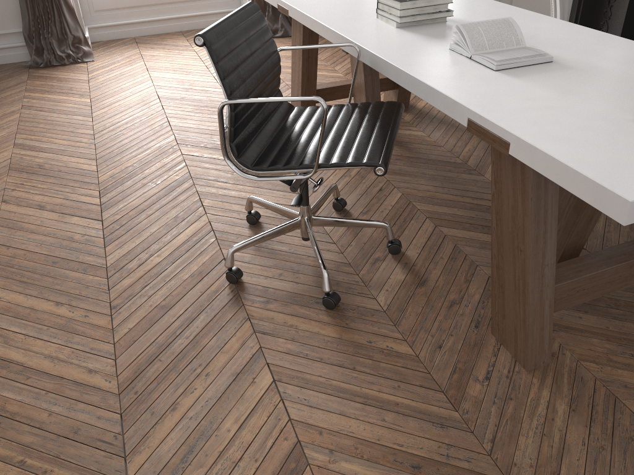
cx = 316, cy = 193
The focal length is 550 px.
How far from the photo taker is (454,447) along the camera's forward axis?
4.74ft

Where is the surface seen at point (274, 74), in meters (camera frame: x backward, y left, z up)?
(-2.03, 0.16, 0.44)

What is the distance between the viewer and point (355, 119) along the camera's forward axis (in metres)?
1.97

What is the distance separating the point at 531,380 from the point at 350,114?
1065mm

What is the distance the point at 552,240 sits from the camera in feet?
5.03

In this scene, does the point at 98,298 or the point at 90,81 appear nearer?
the point at 98,298

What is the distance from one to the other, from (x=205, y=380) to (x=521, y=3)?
370 cm

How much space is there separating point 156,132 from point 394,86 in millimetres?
1475

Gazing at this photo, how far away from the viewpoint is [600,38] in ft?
6.65

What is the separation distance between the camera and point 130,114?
3529 mm

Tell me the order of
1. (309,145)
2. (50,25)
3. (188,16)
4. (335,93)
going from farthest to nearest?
(188,16), (50,25), (335,93), (309,145)

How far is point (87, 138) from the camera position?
3227mm

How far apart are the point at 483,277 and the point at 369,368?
619 millimetres

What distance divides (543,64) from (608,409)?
3.48 ft

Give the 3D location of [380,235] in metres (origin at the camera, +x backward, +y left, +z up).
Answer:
(-2.28, -0.26, -0.18)

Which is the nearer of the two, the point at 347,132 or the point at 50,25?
the point at 347,132

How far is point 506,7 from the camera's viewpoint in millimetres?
2514

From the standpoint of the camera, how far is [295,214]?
2159 mm

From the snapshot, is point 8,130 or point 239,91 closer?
point 239,91

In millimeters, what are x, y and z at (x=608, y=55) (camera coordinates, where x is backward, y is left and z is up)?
(-1847, -983, 463)

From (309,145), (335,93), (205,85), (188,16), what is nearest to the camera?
(309,145)

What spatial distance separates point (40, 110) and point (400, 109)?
2.71 meters

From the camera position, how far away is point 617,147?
4.15ft
